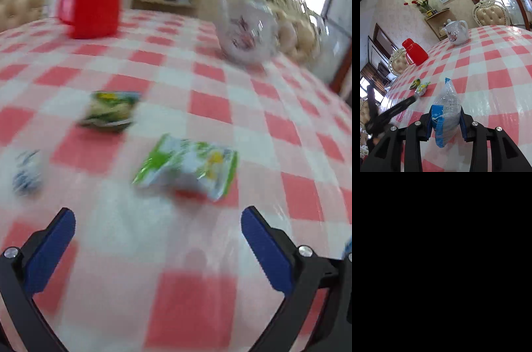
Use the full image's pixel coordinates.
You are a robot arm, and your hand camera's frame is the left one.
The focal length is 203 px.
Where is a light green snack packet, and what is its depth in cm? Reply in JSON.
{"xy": [188, 166], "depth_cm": 13.7}
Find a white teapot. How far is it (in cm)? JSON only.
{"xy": [245, 32], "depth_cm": 32.6}
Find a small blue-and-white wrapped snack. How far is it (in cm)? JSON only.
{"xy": [28, 171], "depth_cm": 14.2}
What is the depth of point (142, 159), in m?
0.172
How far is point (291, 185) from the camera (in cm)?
17.5
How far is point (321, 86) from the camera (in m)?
0.463
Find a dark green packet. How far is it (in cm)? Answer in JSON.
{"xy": [110, 110], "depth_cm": 18.1}
